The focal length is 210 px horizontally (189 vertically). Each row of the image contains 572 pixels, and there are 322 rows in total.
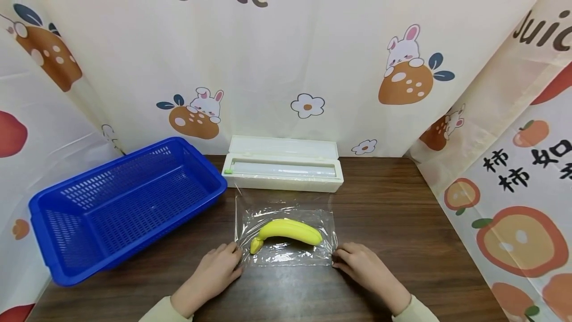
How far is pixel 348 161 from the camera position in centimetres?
76.1

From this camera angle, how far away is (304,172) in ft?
1.98

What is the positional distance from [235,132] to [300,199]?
0.996 feet

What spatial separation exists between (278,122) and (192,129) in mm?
243

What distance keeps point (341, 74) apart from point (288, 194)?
37.0 centimetres

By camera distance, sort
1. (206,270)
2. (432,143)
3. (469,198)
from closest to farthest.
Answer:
(206,270)
(469,198)
(432,143)

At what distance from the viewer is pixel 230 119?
58.7 centimetres

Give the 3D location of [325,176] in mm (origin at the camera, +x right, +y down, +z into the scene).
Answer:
(115, 49, 597)

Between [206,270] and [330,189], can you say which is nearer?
[206,270]

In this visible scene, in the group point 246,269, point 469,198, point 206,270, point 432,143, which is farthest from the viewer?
point 432,143

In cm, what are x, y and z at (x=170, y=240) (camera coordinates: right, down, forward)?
(-28.4, 21.6, 51.2)

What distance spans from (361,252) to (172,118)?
1.929 ft

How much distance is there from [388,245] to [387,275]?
154 millimetres

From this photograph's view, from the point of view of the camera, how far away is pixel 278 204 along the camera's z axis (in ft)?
1.95

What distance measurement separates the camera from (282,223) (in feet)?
1.59

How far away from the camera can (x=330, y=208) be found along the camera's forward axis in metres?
0.60

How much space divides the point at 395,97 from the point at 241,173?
0.47 metres

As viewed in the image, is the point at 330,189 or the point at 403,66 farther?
the point at 330,189

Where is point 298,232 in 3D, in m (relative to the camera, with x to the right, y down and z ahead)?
(0.027, 0.174, 0.458)

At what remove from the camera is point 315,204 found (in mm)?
603

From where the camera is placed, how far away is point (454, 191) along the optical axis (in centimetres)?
59.4

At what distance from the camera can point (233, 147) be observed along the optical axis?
24.73 inches
